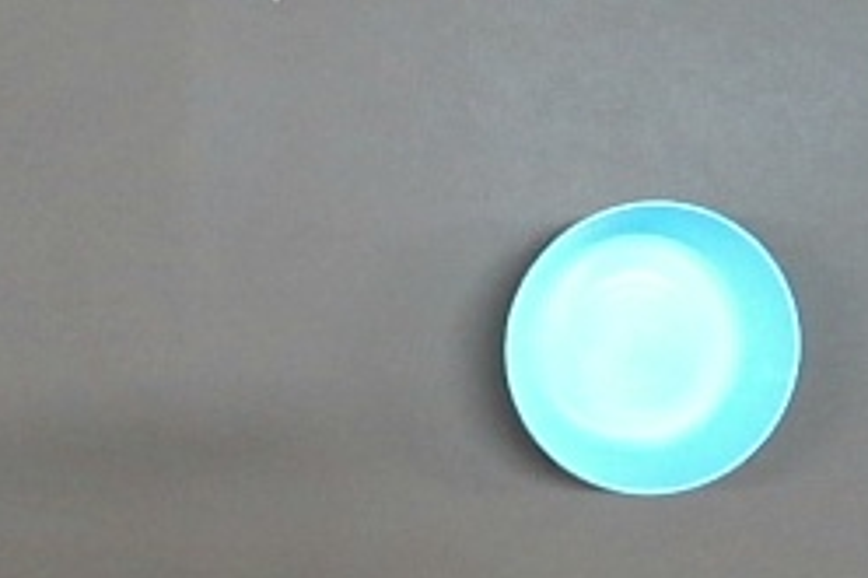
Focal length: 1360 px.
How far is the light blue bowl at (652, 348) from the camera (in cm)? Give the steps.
Real size: about 12.3 cm
Opposite edges: (505, 346), (799, 346)
Size in the image = 799 - 505 = 294 px
Depth = focal length * real size / size in the image = 1360 * 12.3 / 294 = 56.9 cm
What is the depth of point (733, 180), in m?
0.583
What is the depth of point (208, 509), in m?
0.612
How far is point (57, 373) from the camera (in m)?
0.604
